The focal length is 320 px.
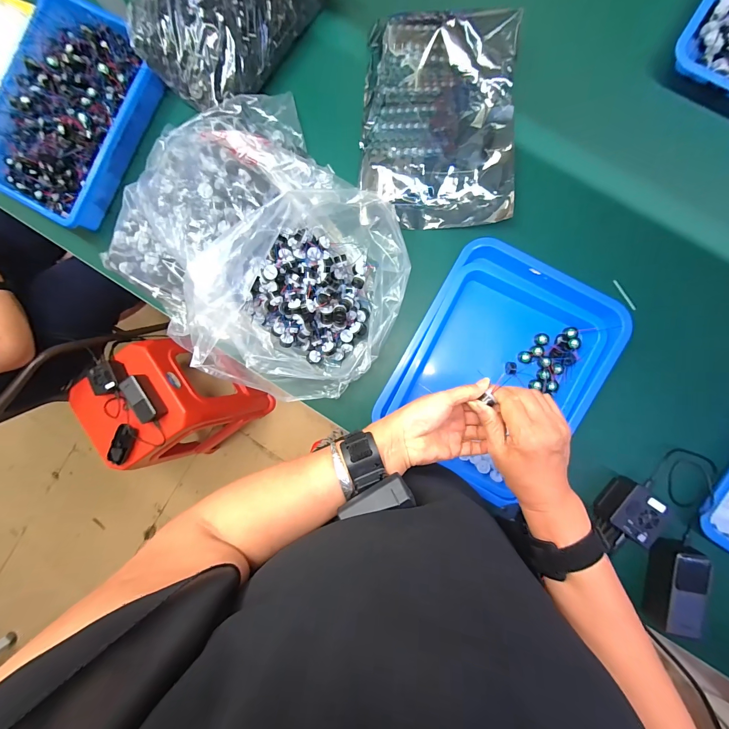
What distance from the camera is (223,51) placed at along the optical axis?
20.18 inches

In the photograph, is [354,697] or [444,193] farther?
[444,193]

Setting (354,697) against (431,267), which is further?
(431,267)

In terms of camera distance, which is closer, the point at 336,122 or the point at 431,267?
the point at 431,267

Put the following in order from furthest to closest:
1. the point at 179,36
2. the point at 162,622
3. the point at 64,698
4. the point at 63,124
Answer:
the point at 63,124
the point at 179,36
the point at 162,622
the point at 64,698

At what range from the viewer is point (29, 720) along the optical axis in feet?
0.421

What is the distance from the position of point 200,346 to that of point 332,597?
38.2cm

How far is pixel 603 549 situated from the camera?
12.16 inches

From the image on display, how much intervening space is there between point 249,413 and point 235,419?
0.069 m

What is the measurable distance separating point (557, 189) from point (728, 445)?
0.518 m

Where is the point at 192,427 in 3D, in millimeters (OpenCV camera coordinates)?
(-526, 193, 964)

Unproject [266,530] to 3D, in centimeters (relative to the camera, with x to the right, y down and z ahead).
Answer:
(-8.5, 14.5, 27.6)

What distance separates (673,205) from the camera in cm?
58.8

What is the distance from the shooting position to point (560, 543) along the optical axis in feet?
0.994

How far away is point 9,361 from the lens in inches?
30.20

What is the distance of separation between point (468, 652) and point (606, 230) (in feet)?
2.045

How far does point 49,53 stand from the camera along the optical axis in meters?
0.581

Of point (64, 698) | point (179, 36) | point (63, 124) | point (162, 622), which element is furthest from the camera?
point (63, 124)

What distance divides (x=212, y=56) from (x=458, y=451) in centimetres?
72.0

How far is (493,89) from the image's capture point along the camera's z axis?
52.1 cm

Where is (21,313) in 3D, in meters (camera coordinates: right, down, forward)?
(-0.868, -0.129, 0.799)

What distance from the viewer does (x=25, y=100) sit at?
58.3 cm

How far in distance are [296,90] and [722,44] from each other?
71.4 cm
